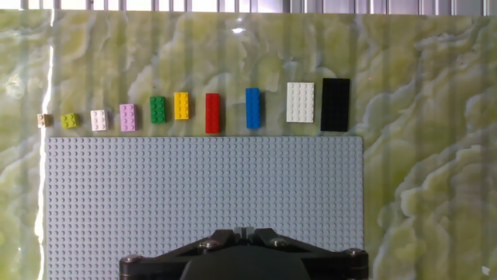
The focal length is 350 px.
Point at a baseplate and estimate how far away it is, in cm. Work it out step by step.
Position in the image: (144, 193)
Edge pixels: (46, 208), (362, 207)
Size in pixels = √((362 − 46)² + (208 − 207)²) = 316 px
Physical size ≈ 37.9 cm
Depth = focal length × physical size / size in pixels = 350 × 37.9 / 316 = 42.0 cm
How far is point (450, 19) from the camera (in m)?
0.423
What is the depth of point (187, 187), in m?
0.422
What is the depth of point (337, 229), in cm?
42.1
